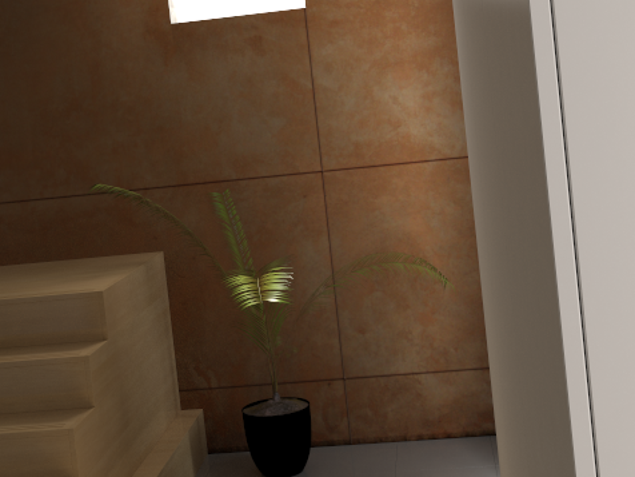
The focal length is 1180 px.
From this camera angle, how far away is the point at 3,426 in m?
3.95

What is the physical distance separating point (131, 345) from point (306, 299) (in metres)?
0.93

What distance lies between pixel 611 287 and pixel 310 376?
4.20m

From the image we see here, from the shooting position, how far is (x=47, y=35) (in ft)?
17.0

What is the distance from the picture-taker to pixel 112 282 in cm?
447

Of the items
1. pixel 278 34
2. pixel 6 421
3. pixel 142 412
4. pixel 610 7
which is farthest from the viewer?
pixel 278 34

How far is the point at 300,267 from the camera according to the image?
523 cm

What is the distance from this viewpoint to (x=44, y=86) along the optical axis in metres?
5.23

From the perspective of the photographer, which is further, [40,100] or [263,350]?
[40,100]

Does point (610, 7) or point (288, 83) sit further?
point (288, 83)

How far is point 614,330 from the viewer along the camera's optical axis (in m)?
1.14

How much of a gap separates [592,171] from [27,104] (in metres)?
4.44

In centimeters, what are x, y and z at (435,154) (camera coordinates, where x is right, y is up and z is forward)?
(51, 36, 511)

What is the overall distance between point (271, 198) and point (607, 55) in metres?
4.12

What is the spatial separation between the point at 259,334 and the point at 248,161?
31.8 inches

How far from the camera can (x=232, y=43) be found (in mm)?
5123

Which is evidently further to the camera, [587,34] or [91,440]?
[91,440]

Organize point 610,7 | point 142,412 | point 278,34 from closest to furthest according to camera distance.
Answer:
point 610,7, point 142,412, point 278,34

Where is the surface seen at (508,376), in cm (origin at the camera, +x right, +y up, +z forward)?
(37, -26, 234)

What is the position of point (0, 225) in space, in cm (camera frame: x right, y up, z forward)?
(-144, 6, 533)

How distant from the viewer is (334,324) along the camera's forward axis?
5.25 meters

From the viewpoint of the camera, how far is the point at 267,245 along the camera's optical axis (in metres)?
5.23

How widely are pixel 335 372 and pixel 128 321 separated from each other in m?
1.08
